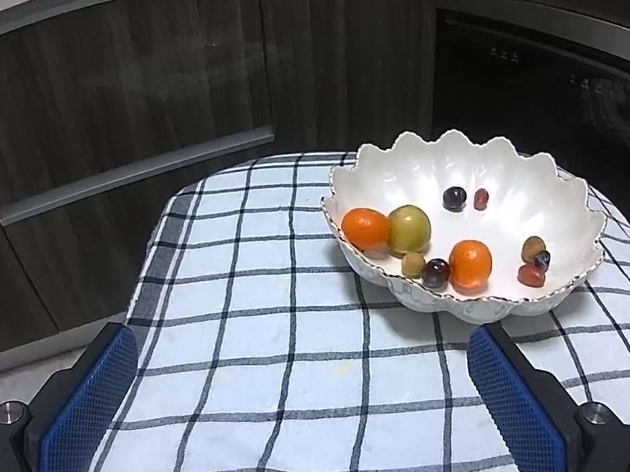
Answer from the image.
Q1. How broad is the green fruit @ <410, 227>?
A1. Roughly 0.042 m.

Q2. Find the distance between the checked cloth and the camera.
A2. Roughly 0.245 m.

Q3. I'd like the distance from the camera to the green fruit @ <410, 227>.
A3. Roughly 0.389 m.

